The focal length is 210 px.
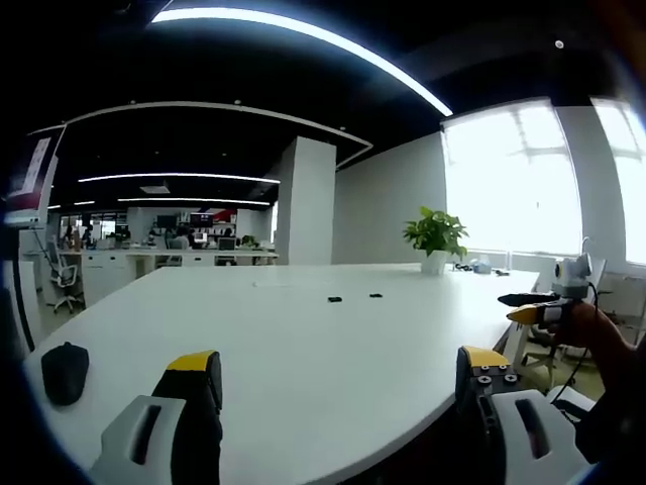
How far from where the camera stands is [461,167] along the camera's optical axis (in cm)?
208.8

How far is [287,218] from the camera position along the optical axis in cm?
282.2

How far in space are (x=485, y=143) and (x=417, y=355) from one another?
2658 mm

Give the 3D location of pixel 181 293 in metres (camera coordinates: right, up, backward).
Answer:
(-0.382, -0.100, -0.434)

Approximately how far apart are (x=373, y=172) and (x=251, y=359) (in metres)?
3.476

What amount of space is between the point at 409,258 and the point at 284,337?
2.634m

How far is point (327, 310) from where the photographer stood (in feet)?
1.370

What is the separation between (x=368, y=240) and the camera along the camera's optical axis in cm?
335.2

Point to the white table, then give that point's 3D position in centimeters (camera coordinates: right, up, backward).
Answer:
(302, 354), at (-3.7, -12.1, -23.7)

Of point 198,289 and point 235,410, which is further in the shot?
point 198,289

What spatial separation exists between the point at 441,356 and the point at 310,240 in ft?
8.911

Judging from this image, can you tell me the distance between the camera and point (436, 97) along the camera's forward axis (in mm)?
1616

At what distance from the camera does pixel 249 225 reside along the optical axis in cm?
475.0

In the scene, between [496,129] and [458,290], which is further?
[496,129]

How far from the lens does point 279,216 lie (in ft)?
10.024

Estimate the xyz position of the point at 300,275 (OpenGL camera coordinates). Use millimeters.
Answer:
(-132, -87, -864)

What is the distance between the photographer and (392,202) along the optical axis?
9.694 ft

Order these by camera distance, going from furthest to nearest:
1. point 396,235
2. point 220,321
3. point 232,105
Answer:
point 396,235 → point 232,105 → point 220,321
